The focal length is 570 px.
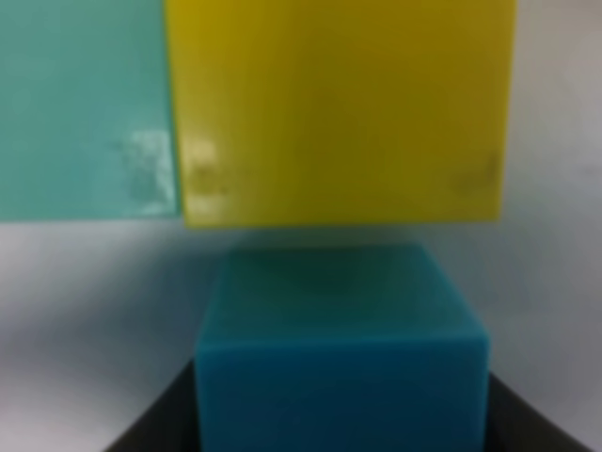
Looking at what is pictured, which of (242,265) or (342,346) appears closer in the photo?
(342,346)

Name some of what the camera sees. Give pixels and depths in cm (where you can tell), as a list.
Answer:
- blue block (343, 353): 8.8 cm
- yellow block (343, 107)

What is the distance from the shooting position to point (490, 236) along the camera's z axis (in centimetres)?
13.0

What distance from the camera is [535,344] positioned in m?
0.138

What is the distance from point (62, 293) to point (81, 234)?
0.014 metres

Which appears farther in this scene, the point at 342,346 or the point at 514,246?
the point at 514,246

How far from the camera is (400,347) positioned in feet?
0.286

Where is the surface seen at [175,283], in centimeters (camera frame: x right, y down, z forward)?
(-2.9, 1.3, 13.1)

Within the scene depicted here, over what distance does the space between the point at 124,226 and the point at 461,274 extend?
0.076 meters

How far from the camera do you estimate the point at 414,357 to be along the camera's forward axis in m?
0.088

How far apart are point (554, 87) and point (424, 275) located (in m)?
0.049

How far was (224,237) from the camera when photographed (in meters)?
0.129

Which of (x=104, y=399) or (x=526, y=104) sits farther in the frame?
(x=526, y=104)

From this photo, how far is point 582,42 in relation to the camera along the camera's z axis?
0.120 meters

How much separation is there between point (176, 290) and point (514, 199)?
7.9cm

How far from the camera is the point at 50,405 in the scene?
13.7cm

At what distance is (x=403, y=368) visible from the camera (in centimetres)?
8.9

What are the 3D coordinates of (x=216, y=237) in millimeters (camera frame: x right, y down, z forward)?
(-19, 2, 128)
